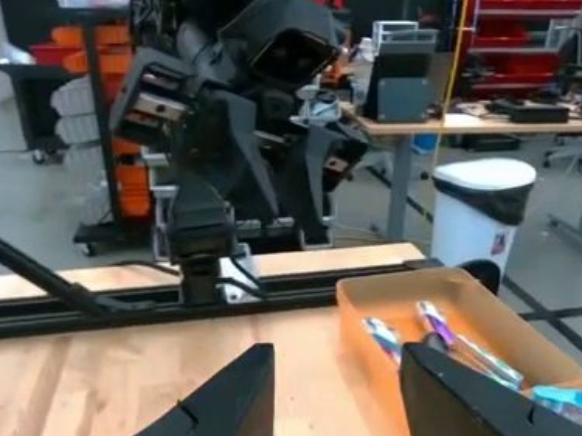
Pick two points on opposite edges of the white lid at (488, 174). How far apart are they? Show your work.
True span: about 43.8 cm
Edge pixels: (435, 174), (536, 174)
Span in the image = 536 - 435 = 101 px
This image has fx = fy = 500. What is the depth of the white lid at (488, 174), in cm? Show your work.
Distance from the camera = focal length * true span / span in the image = 500 * 43.8 / 101 = 216.8 cm
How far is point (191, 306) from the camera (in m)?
0.696
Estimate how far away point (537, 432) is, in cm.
6.5
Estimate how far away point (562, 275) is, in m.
2.642
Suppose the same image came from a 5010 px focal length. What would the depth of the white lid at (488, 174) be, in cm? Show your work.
Distance from the camera = focal length * true span / span in the image = 5010 * 43.8 / 101 = 2172.7 cm
